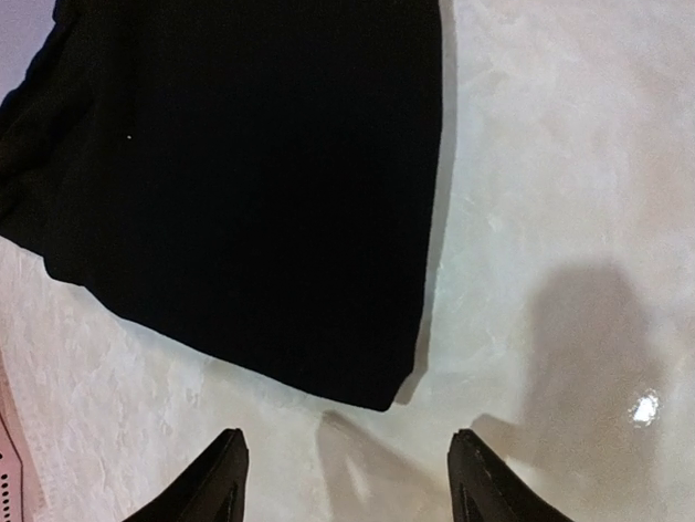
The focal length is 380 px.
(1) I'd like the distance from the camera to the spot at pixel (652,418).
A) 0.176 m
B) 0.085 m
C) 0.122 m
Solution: B
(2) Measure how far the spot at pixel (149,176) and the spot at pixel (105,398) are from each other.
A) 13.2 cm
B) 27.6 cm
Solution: A
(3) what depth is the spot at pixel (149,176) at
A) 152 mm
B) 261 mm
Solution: A
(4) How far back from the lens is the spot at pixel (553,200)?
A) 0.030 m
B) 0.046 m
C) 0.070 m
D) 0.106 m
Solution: D
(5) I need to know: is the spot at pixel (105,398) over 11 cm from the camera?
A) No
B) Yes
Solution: B
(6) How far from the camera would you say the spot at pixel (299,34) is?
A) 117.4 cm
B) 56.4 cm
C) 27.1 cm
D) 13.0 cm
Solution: D
